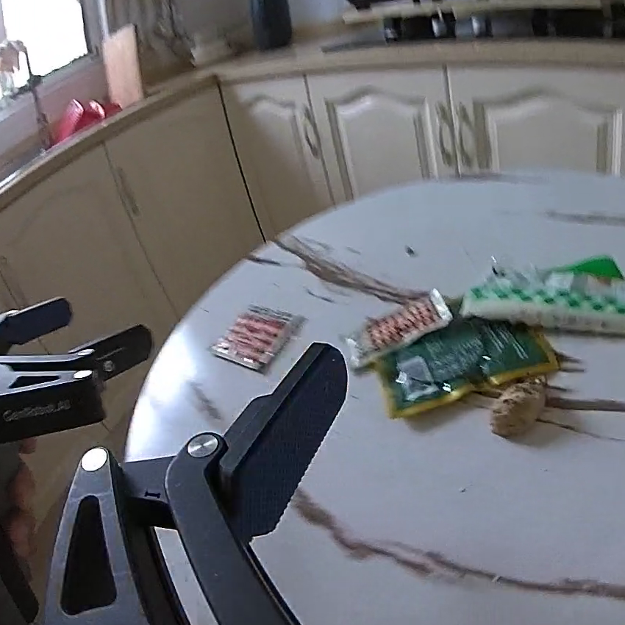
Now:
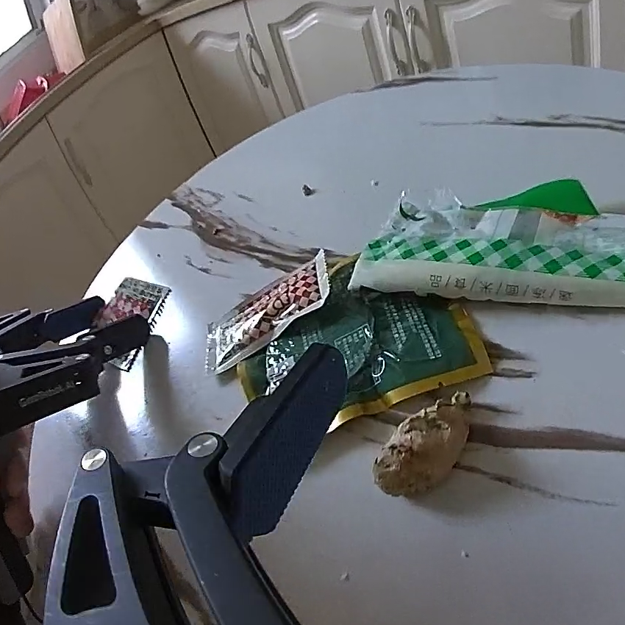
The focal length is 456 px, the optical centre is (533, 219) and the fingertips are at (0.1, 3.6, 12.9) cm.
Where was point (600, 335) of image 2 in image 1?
out of view
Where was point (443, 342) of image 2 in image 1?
[527, 350]
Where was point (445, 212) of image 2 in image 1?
[524, 272]
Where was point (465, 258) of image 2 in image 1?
[543, 300]
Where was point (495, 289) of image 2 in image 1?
[561, 319]
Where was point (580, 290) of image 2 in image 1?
[614, 322]
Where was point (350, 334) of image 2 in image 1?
[464, 343]
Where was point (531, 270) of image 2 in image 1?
[584, 309]
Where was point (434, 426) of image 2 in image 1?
[528, 392]
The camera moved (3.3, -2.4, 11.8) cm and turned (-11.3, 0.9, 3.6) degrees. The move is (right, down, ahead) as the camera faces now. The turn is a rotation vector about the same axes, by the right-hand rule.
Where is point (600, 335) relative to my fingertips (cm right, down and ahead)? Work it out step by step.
Match in image 1: out of view, so can't triangulate
Depth by eye ≈ 18.3 cm
Right of the camera ≈ 2.8 cm
Down from the camera ≈ 4.8 cm
From the fingertips = (right, down, depth) - fingertips = (2.8, 4.8, 18.3) - (0.1, 3.6, 12.9) = (2.7, 1.2, 5.4) cm
Between the fingers? no
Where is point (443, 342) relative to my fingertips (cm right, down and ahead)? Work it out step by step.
Match in image 1: (527, 350)
Lens distortion: small
Corrected for the turn = (527, 350) rotated by (11.3, -0.9, -3.6) degrees = (525, 257)
Disparity in y = 257 - 342 = -85 px
Pixels from centre = 257 - 219 = 38 px
Depth = (focal length · move down - pixels from centre · move ahead) / disparity = (456 · (-2.4) - 38 · 11.8) / (-85) = (-1094.4 - 448.4) / (-85) = -1542.8 / (-85) = 18.2 cm
Right of the camera ≈ -3.7 cm
Down from the camera ≈ 5.1 cm
From the fingertips = (right, down, depth) - fingertips = (-3.7, 5.1, 18.2) - (0.1, 3.6, 12.9) = (-3.8, 1.5, 5.3) cm
Between the fingers? no
